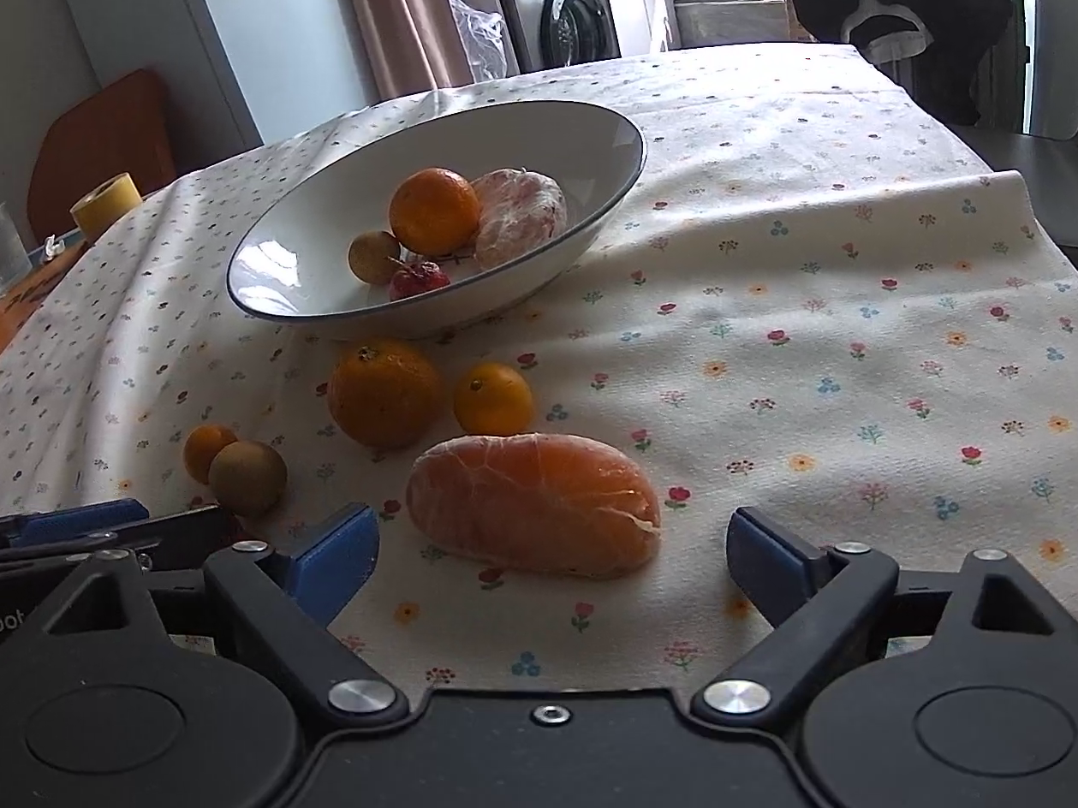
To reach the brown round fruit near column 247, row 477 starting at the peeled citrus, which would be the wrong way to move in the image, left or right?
Right.
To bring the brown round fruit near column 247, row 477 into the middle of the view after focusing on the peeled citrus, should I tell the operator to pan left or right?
Left.
